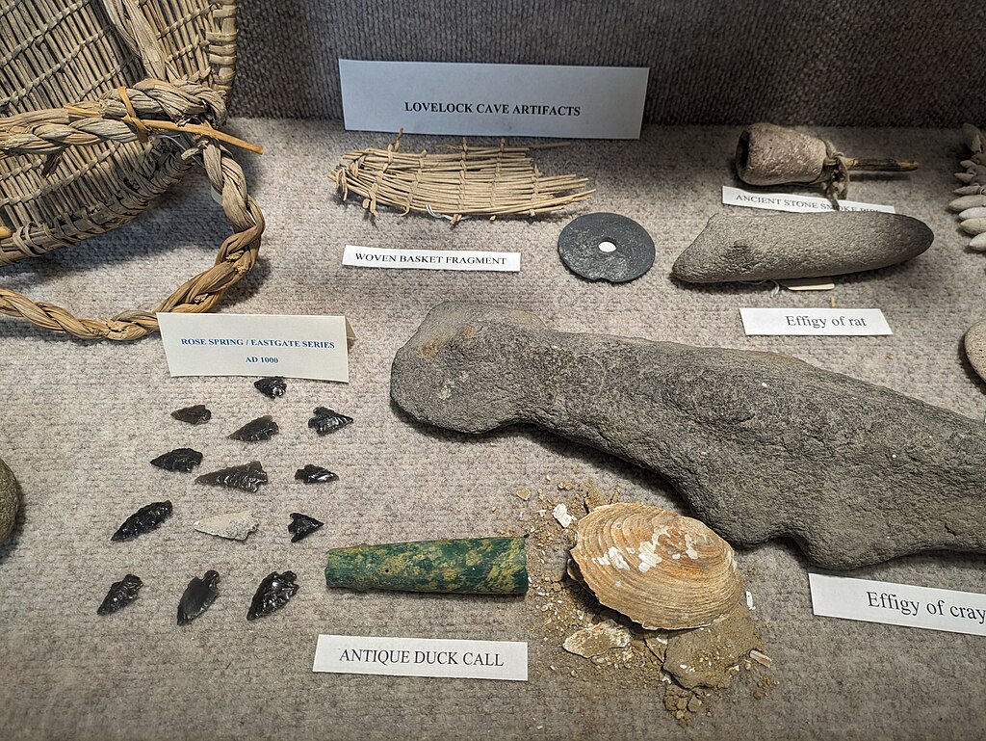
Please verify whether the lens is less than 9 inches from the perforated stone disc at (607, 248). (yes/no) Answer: no
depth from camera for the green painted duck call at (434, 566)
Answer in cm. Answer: approximately 36.0 centimeters
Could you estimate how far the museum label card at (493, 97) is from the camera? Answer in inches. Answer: approximately 19.5 inches
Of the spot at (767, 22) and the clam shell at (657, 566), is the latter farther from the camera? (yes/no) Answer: no
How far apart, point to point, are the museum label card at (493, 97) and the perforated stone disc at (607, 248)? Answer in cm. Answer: approximately 9.9 centimeters
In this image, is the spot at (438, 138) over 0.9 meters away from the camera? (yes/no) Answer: no
